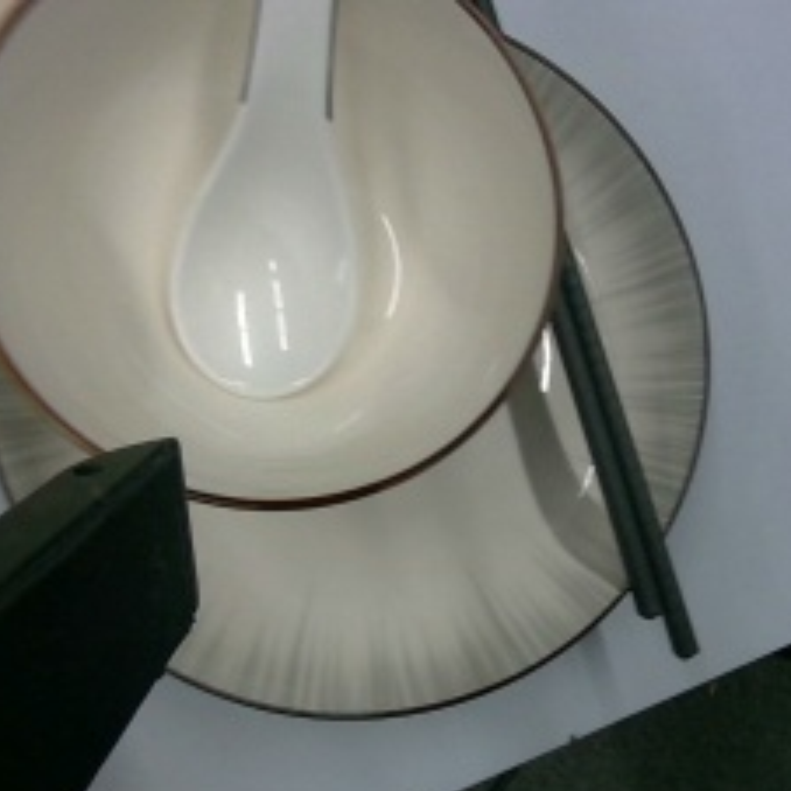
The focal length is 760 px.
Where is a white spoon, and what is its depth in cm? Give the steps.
Position in the image: (264, 285)
Endpoints: (197, 199), (344, 199)
Size in the image = 344 - 197 = 147 px
Real size ~ 3.3 cm
Depth = focal length * real size / size in the image = 760 * 3.3 / 147 = 17.1 cm
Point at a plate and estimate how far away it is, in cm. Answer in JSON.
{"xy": [393, 600], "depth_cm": 21.3}
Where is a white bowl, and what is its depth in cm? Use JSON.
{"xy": [99, 106], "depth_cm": 15.8}
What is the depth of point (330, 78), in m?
0.16
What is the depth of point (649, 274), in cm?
21.2
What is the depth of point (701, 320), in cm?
20.8
